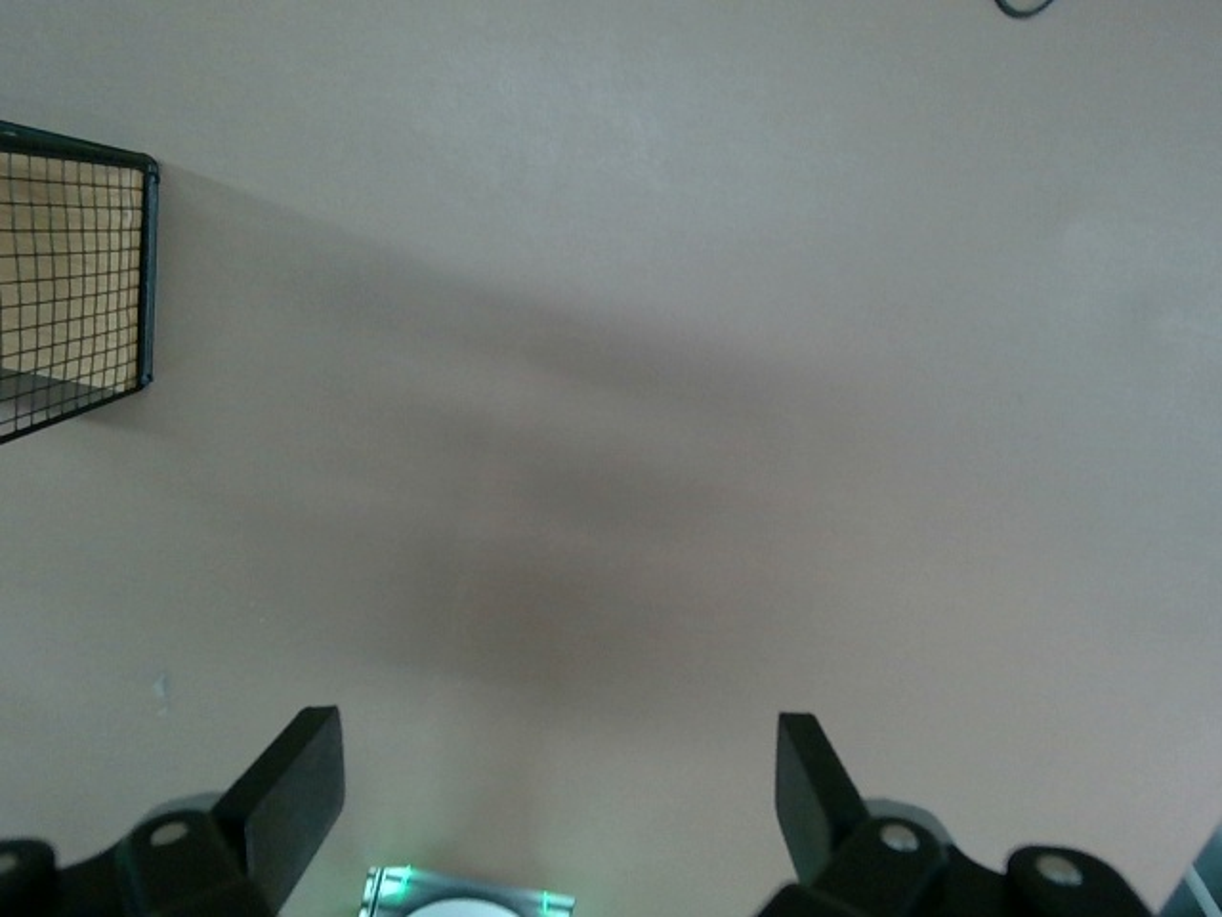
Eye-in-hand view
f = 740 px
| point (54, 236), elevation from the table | 2.5 inches. |
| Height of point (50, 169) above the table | 2.6 inches. |
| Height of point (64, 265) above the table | 2.3 inches. |
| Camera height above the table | 21.0 inches. |
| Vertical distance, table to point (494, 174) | 0.0 inches. |
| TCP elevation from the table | 15.6 inches. |
